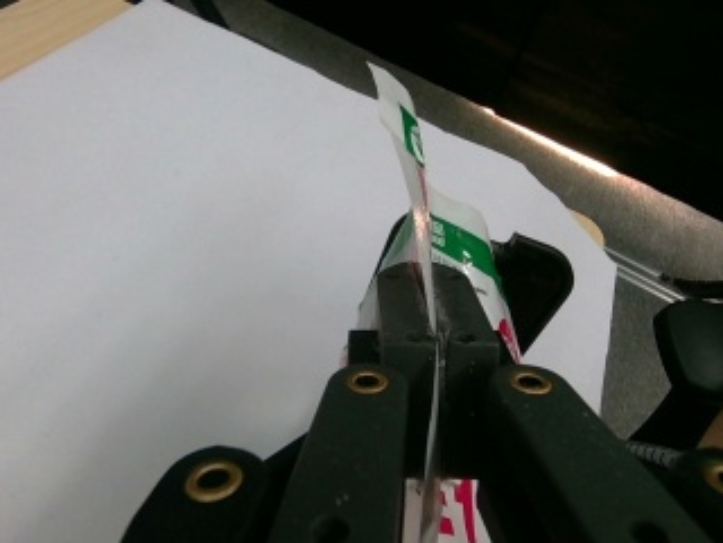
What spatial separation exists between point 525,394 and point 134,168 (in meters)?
0.36

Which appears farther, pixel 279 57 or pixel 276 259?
pixel 279 57

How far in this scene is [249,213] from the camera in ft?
1.19

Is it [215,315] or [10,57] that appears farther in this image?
[10,57]

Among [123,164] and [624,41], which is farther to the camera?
[624,41]

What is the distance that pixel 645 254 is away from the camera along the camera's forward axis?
4.579 ft

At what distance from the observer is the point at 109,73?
413mm

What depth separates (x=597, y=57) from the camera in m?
1.16

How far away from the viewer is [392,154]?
427 millimetres

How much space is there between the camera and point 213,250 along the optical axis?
338mm

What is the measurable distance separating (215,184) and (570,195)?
1.33 meters

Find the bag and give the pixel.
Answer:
[428,227]

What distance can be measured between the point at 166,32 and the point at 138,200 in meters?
0.20

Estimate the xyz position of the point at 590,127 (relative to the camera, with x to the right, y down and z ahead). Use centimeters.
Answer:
(61.0, -38.2, 128.3)

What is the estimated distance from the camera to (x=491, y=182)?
1.421 feet

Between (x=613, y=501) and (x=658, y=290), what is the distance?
149.5 centimetres

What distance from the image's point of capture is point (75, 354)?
28.1 centimetres

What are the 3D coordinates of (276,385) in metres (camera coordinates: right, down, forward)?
(-0.050, 0.068, 0.295)
